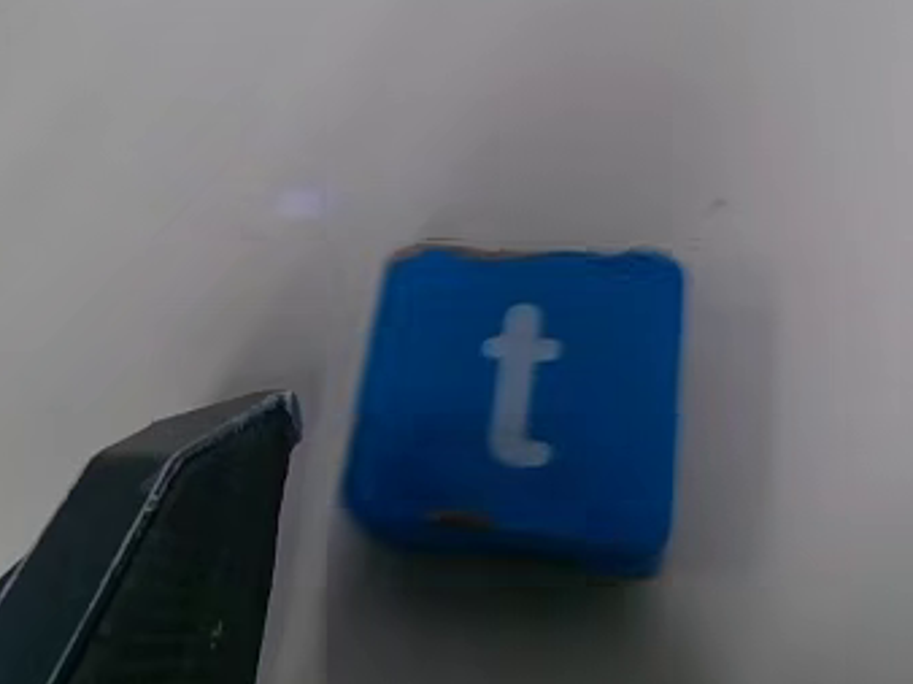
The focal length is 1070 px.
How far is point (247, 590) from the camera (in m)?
0.083
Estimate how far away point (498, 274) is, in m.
0.102
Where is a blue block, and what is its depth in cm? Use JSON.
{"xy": [519, 390], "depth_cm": 9.6}
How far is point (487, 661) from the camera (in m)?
0.096
